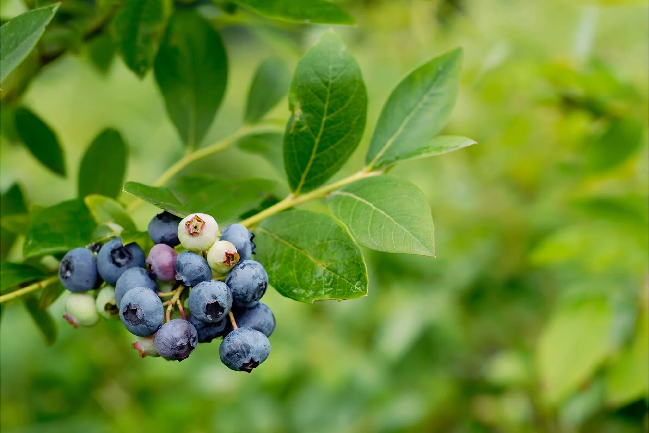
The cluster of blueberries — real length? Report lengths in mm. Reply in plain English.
Roughly 63 millimeters.
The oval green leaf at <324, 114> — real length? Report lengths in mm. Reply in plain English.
Roughly 51 millimeters.
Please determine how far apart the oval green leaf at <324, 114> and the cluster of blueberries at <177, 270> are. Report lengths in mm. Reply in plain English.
Roughly 70 millimeters.
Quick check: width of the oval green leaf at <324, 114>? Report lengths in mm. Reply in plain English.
25 millimeters, roughly.
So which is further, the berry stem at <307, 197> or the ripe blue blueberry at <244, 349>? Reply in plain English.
The berry stem, it's more distant.
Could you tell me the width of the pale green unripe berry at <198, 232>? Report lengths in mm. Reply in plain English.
roughly 12 millimeters
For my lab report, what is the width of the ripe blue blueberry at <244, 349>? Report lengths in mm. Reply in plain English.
15 millimeters, roughly.
